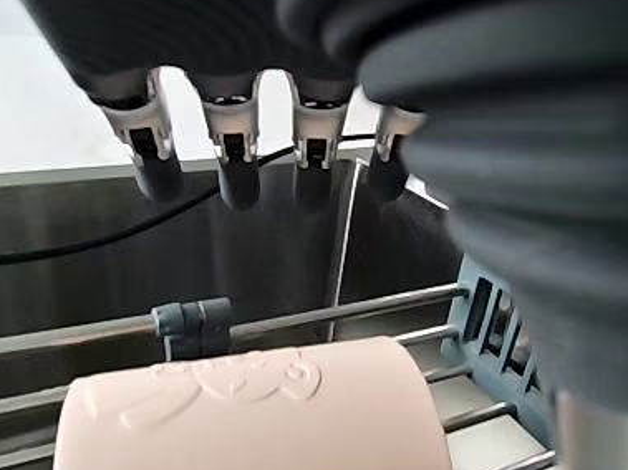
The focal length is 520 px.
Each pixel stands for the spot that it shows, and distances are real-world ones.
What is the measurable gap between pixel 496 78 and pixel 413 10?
0.014 m

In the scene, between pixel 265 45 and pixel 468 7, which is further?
pixel 265 45

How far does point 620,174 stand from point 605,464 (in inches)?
1.94

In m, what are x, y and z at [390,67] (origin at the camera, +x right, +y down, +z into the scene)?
(0.011, -0.023, 0.071)

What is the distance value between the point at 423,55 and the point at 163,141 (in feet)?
0.358

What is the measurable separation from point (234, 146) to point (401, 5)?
11.6 cm

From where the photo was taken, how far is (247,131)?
17.0 cm

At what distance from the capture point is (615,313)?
2.70 inches

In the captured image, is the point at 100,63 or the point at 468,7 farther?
the point at 100,63

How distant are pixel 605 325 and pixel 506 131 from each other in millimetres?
31

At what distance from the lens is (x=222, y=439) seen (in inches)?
4.23

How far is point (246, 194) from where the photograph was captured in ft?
0.638

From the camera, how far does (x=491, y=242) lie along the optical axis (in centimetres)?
7.8

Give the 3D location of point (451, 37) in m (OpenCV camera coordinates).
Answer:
(0.017, -0.024, 0.064)

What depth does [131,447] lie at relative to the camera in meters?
0.107

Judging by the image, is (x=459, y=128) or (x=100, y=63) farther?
(x=100, y=63)

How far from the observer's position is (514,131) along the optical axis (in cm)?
6.7

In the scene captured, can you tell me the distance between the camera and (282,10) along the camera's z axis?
0.075 meters

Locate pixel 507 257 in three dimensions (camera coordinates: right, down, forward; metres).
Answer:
(0.029, 0.003, 0.076)

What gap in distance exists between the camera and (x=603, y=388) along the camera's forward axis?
0.248 ft
